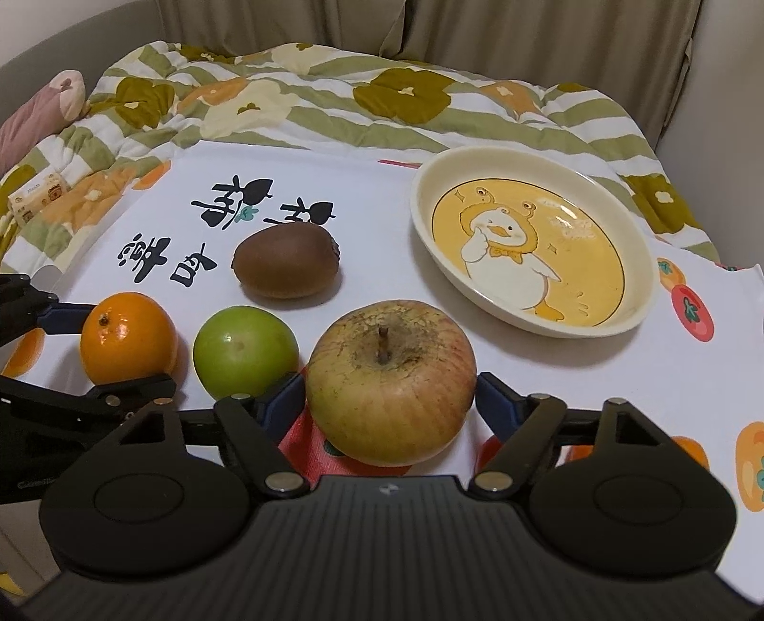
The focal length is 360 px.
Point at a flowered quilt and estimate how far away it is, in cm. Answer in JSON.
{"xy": [334, 101], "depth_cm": 78.0}
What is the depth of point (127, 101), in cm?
72.3
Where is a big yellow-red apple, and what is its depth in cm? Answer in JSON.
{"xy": [390, 385], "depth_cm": 12.0}
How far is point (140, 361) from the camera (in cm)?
14.3
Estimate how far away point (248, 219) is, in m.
0.259
